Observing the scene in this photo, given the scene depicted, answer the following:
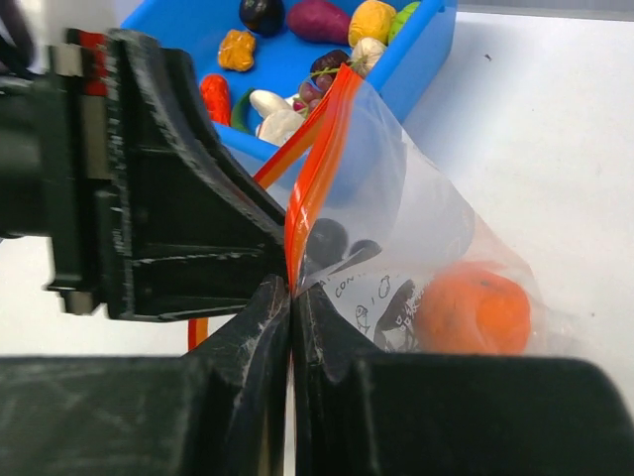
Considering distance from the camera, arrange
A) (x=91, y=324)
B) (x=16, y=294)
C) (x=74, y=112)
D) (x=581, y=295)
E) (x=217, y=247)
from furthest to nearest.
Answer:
(x=16, y=294), (x=91, y=324), (x=581, y=295), (x=217, y=247), (x=74, y=112)

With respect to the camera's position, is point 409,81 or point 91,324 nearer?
point 409,81

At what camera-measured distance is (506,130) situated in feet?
1.410

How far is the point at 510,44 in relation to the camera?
0.483 m

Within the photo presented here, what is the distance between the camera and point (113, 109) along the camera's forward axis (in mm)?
138

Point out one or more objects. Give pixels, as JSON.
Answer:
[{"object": "red-orange zipper", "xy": [317, 168]}]

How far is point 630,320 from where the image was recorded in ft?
1.048

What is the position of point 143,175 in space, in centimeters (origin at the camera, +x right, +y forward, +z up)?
(-6.2, 15.0, 2.3)

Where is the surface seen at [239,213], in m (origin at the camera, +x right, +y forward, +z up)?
(-0.029, 0.161, 0.009)

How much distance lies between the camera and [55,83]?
0.134 metres

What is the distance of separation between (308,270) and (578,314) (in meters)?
0.287

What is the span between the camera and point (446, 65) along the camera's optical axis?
49.6 centimetres

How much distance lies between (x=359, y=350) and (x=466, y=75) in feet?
1.546

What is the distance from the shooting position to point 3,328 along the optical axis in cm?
51.3

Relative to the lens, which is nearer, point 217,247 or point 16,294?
point 217,247

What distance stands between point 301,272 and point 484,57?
46.0 cm

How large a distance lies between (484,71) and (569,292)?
0.262m

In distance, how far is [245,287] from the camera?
16.8 cm
